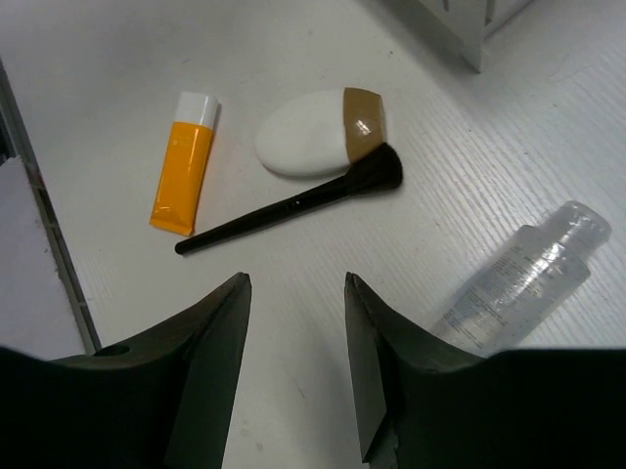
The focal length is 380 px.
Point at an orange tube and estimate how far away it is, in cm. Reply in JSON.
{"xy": [184, 161], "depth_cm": 31.2}
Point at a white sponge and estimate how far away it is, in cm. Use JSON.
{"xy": [313, 147], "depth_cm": 26.4}
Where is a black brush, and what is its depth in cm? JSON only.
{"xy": [293, 207], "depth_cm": 27.9}
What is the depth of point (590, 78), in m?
0.227
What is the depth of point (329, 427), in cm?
25.9
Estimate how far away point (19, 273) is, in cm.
38.6
